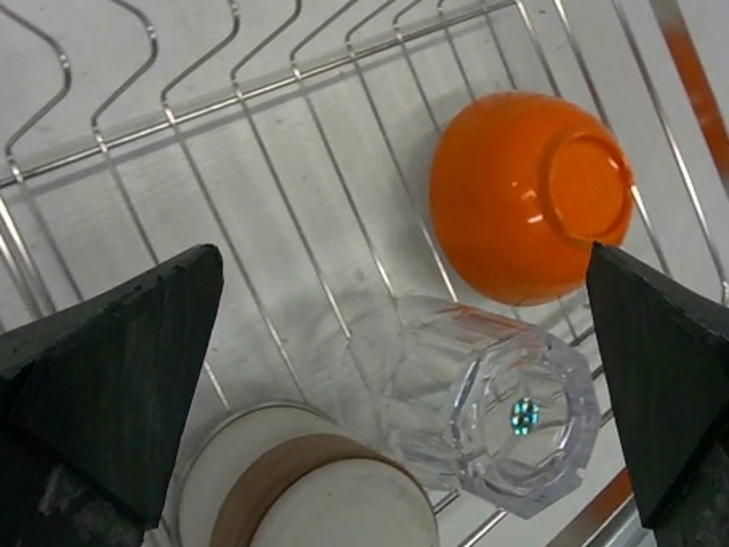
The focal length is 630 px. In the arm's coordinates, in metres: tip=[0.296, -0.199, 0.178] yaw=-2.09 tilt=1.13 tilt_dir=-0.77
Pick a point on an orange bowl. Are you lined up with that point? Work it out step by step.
Orange bowl: pixel (531, 178)
Where the gripper would land if lowered straight down: (242, 305)
Error right in the image ≈ 0.111 m
Error up in the image ≈ 0.058 m
Image right, in the arm's axes = (cos(yaw), sin(yaw)) = (cos(-2.09), sin(-2.09)) = (-0.496, -0.868)
Image up, in the arm's axes = (-sin(yaw), cos(yaw)) = (0.868, -0.496)
Move = error right × image right + error up × image up = 0.111 × (-0.496, -0.868) + 0.058 × (0.868, -0.496) = (-0.005, -0.125) m
New position = tip + move = (0.296, -0.199) + (-0.005, -0.125) = (0.291, -0.324) m
Distance to move = √((-0.005)² + (-0.125)²) = 0.125 m
Lined up (within 0.02 m)? 0.125 ≥ 0.02, so no
